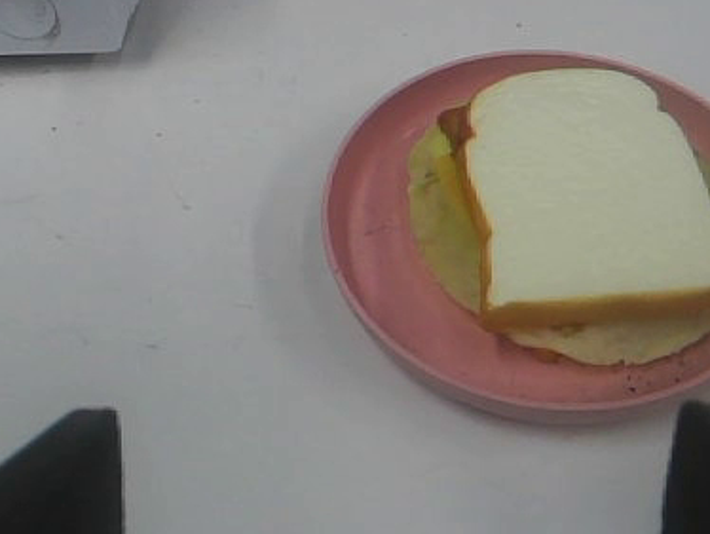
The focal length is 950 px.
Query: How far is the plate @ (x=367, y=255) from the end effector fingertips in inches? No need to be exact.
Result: The plate @ (x=367, y=255) is 13 inches away.
